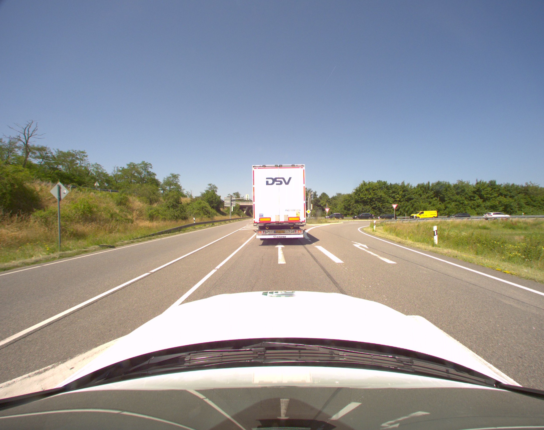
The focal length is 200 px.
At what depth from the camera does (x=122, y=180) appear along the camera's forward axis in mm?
62263

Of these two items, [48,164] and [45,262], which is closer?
[45,262]

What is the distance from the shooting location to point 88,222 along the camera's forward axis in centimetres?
1558

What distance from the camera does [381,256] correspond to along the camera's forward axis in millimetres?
7277

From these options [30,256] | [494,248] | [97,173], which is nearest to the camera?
[30,256]

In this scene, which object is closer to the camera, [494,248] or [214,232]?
[494,248]

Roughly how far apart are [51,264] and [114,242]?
422 centimetres

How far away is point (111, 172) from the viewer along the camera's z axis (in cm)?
5079

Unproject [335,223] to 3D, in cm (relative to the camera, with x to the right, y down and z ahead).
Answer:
(894, 150, 3057)

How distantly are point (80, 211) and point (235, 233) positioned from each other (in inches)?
456

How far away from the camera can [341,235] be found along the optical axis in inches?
587

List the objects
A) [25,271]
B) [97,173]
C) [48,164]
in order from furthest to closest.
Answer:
1. [97,173]
2. [48,164]
3. [25,271]

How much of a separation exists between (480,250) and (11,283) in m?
16.4

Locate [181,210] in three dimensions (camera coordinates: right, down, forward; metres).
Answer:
(-14.34, -0.54, 30.82)

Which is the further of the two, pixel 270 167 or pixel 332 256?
pixel 270 167

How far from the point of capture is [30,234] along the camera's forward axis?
450 inches

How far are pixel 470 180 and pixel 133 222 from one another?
276 feet

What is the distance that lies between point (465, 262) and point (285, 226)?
7.76 meters

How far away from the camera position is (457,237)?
12.4m

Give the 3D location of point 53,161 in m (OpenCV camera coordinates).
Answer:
(-31.14, -7.28, 28.52)

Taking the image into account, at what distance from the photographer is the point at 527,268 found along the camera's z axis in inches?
210

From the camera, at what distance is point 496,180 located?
184 feet

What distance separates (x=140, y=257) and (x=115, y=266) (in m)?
1.37
